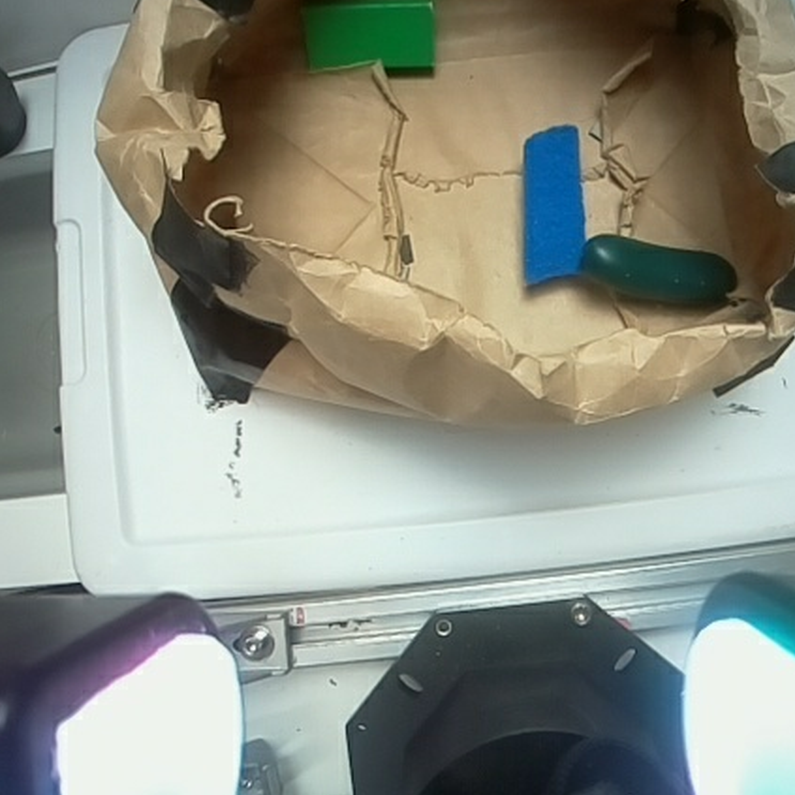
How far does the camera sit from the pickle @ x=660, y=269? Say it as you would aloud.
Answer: Eleven inches
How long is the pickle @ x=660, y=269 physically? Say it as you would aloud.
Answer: Three inches
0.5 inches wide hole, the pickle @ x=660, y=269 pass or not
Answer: No
